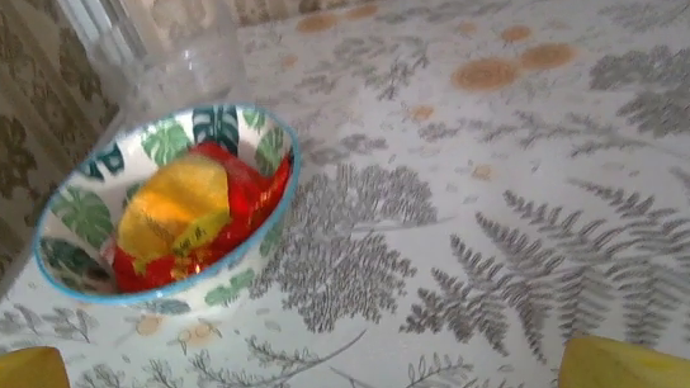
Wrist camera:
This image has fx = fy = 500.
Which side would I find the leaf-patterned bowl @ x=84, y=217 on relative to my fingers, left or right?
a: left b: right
a: left

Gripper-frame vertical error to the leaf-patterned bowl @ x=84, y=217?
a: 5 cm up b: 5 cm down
b: 5 cm down

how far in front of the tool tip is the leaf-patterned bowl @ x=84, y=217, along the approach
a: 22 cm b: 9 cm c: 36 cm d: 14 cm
d: 14 cm

